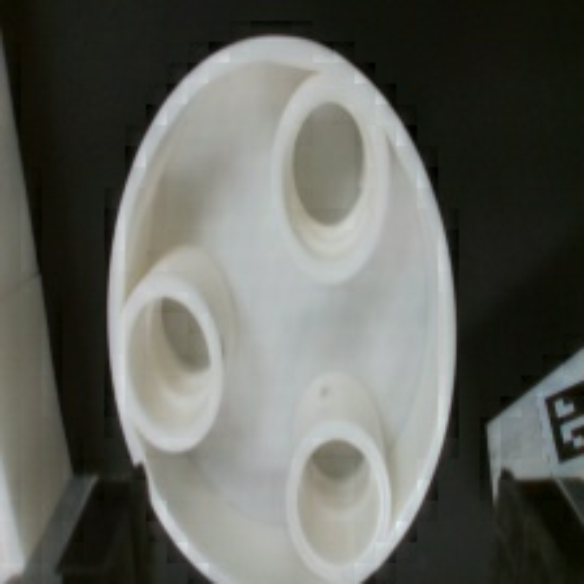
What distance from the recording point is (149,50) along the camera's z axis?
0.136 meters

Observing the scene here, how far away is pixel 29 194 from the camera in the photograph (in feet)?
0.483

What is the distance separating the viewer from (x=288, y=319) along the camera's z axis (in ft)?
0.459

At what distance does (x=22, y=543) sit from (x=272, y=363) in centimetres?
9.2

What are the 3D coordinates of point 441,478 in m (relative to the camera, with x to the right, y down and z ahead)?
(0.056, 0.041, 0.158)

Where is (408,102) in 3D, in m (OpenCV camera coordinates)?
(0.036, -0.034, 0.134)

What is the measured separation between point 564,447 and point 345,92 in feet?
0.313

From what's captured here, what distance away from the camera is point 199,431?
0.413 ft

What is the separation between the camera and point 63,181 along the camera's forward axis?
0.146 m

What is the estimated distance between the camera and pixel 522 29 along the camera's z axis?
12.8 cm

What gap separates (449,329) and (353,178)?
40mm

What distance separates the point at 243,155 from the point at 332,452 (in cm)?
6.8

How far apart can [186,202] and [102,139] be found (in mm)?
35

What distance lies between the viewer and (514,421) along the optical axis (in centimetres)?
14.7

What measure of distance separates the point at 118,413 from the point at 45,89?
71 mm

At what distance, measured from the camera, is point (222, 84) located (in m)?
0.125

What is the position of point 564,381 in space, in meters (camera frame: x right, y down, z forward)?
(0.092, 0.018, 0.142)

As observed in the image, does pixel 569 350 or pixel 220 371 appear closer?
pixel 220 371

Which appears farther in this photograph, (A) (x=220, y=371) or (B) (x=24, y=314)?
(B) (x=24, y=314)

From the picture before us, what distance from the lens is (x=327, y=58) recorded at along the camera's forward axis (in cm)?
10.7
